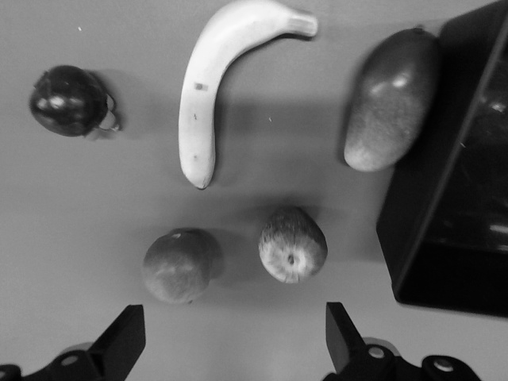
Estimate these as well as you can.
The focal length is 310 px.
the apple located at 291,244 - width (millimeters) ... 67
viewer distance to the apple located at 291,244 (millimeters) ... 296
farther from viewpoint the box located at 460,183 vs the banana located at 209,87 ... box
